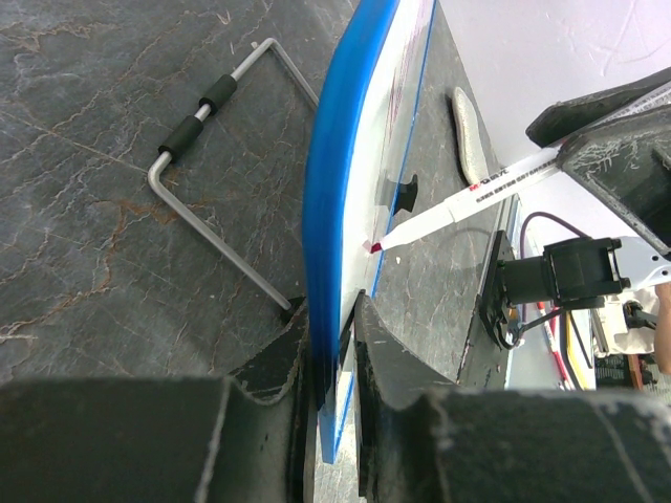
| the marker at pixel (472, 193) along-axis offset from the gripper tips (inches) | 1.3 |
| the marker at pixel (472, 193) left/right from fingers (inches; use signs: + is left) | -2.0 |
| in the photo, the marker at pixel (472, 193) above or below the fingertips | above |
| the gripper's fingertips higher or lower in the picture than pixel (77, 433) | higher |
